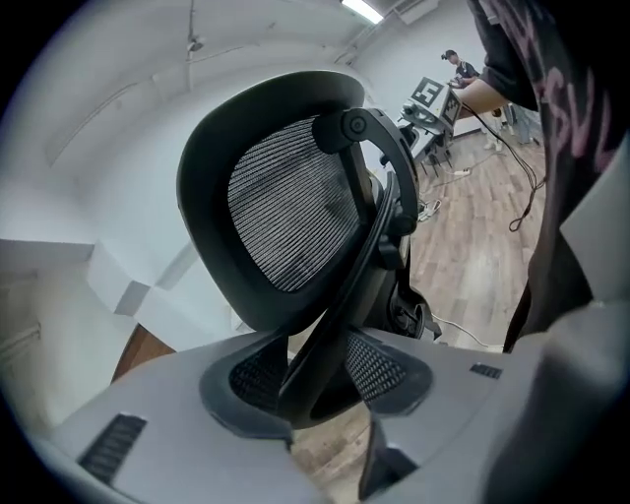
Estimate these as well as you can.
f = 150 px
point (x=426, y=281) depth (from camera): 1.0 meters.
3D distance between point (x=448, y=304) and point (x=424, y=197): 1.6 meters.
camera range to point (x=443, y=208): 1.4 meters.
